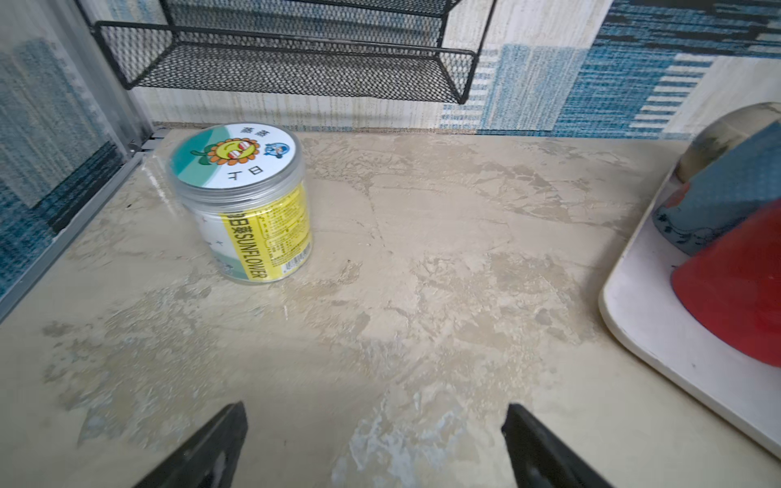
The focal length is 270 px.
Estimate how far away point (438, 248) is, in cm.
25.0
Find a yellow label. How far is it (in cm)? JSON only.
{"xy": [269, 232], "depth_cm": 18.3}
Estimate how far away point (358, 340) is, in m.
0.19
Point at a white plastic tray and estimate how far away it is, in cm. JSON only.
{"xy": [692, 348], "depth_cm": 19.9}
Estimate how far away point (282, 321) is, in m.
0.19
